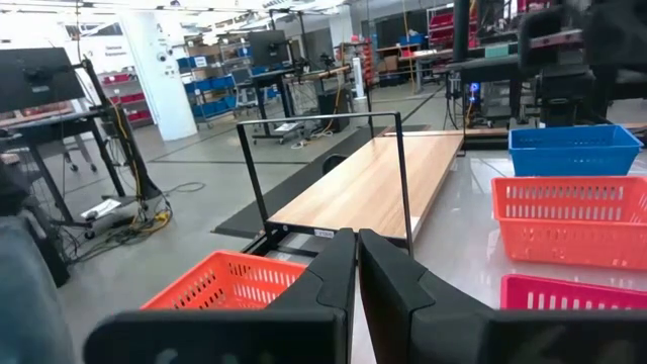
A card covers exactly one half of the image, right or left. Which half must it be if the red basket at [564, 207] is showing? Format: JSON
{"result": "left"}

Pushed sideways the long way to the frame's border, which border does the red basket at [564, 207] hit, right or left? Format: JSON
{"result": "left"}

